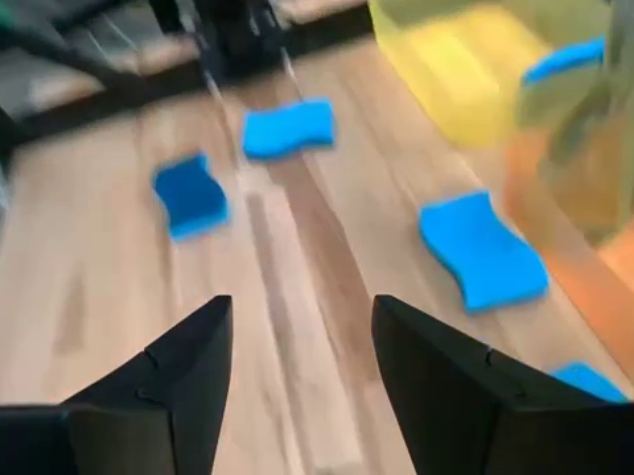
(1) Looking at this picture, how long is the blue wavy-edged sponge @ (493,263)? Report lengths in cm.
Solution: Approximately 10.5 cm.
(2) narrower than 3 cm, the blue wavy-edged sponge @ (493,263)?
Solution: No.
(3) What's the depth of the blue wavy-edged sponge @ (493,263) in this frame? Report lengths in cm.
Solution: Approximately 34.5 cm.
